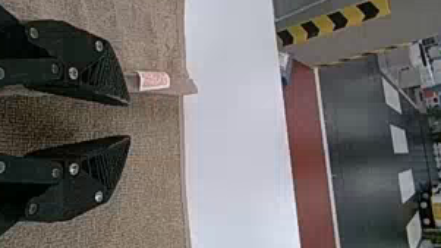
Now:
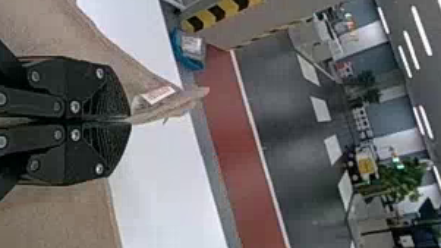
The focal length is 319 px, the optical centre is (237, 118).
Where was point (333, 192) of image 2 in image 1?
[399, 233]
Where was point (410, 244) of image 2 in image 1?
out of view
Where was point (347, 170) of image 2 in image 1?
[419, 212]
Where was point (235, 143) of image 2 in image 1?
[304, 166]
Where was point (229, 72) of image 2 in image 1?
[310, 90]
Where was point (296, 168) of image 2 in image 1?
[364, 201]
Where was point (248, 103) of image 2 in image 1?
[324, 125]
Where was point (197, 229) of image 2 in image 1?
out of view
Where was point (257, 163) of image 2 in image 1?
[324, 191]
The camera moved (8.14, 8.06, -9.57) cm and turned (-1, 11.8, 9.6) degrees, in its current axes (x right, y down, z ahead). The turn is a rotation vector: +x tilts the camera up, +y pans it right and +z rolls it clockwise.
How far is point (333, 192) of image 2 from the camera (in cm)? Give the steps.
In image 1: (399, 233)
Lens distortion: small
With the camera's turn undone = (399, 233) rotated by (1, -11.8, -9.6) degrees = (337, 197)
Disparity in y = 197 - 192 = 5 px, too small to triangulate
Depth by eye: about 588.6 cm
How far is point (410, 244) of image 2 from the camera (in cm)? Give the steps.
In image 1: out of view, so can't triangulate
Depth by eye: about 1232.9 cm
